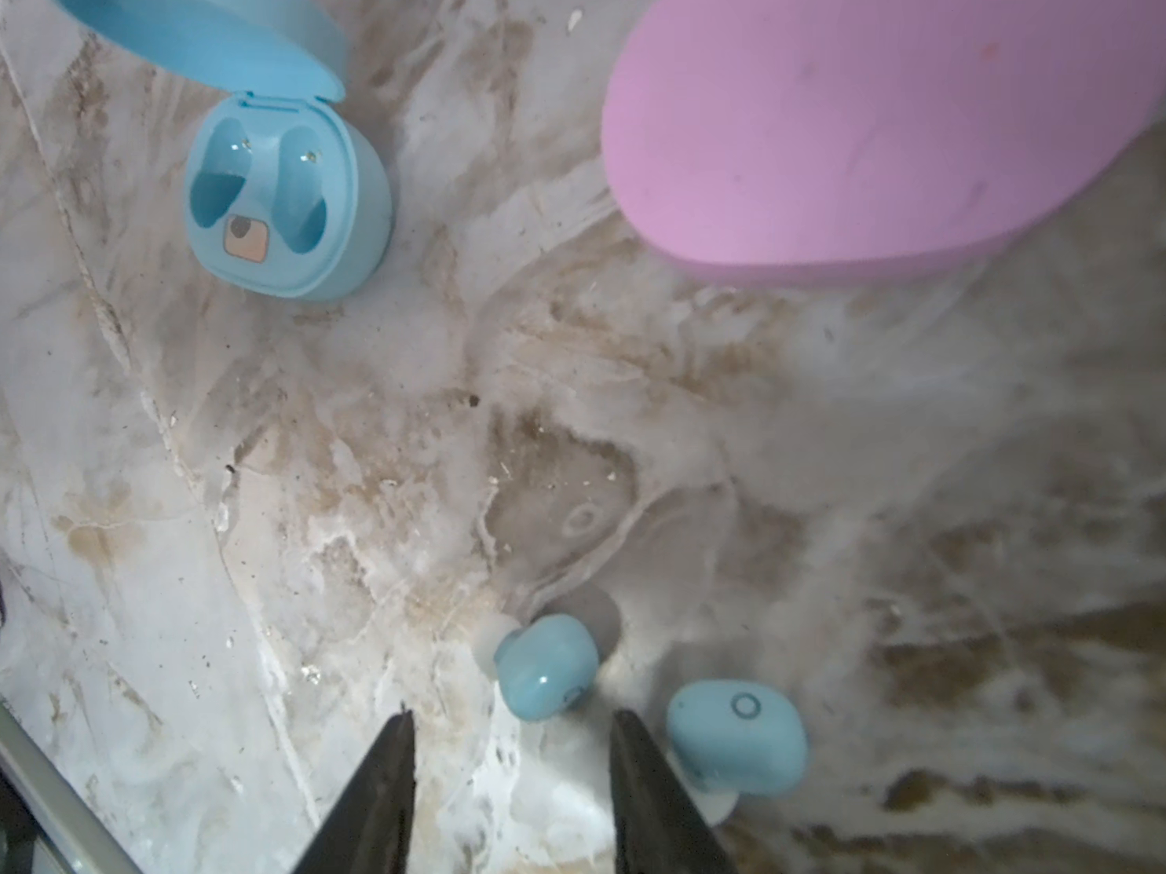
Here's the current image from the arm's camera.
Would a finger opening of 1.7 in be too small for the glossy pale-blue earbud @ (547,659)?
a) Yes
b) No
b
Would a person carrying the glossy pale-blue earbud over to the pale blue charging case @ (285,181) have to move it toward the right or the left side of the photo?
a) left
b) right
a
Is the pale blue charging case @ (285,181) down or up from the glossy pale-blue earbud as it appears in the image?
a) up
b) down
a
